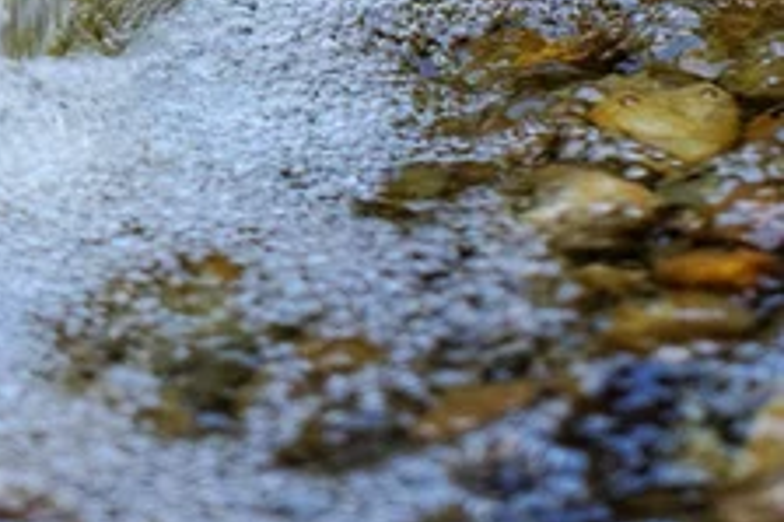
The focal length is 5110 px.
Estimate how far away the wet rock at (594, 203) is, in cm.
113.5
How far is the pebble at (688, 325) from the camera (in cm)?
109.9
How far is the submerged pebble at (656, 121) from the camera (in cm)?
116.6
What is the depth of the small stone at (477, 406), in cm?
108.5
